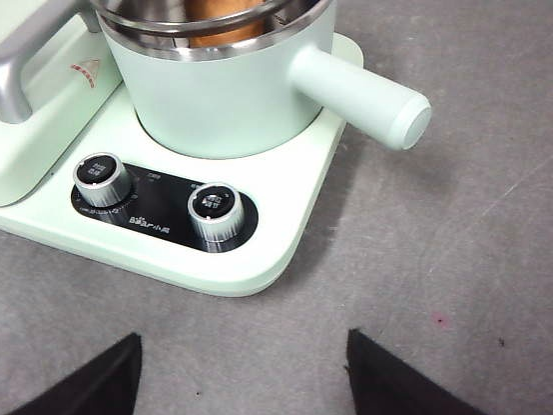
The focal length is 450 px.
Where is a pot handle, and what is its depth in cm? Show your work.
Location: (378, 105)
Edge pixels: (293, 64), (425, 130)
Size in pixels = sqrt((425 - 293)**2 + (130 - 64)**2) = 148 px
True size ~ 8.7 cm
Distance = focal length * true size / size in pixels = 450 * 8.7 / 148 = 26.5 cm
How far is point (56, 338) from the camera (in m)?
0.317
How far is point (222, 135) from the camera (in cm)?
30.3
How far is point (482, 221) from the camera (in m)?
0.333
